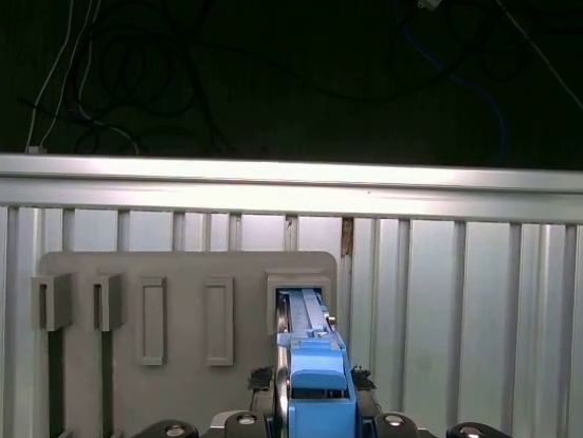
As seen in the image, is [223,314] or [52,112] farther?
[52,112]

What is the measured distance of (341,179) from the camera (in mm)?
298

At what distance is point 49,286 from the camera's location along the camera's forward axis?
261mm

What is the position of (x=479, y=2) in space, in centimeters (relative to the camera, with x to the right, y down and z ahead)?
(50.0, -57.5, 112.6)

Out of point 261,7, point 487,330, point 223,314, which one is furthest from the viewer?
point 261,7

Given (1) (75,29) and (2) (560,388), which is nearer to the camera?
(2) (560,388)

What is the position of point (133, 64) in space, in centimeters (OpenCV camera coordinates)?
(-42.8, -42.1, 112.3)

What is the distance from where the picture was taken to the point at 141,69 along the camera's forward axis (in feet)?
3.683

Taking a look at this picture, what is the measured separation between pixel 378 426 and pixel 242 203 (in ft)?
0.673

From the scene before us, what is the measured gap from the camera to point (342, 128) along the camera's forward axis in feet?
3.705

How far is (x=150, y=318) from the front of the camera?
0.278 m

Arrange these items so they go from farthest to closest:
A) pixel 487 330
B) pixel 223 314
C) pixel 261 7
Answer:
pixel 261 7, pixel 487 330, pixel 223 314

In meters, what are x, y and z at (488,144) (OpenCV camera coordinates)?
(0.530, -0.201, 1.142)

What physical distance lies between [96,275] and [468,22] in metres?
1.182

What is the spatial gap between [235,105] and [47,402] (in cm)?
95.3

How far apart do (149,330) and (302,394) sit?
0.573 ft

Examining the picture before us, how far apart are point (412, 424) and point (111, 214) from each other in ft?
0.814

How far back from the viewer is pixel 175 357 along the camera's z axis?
0.934 feet

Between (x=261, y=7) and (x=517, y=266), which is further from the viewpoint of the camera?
(x=261, y=7)

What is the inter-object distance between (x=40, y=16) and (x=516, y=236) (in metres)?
1.318

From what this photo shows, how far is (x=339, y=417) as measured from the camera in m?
0.129

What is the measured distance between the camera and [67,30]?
1.126m

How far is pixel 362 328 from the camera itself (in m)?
0.298
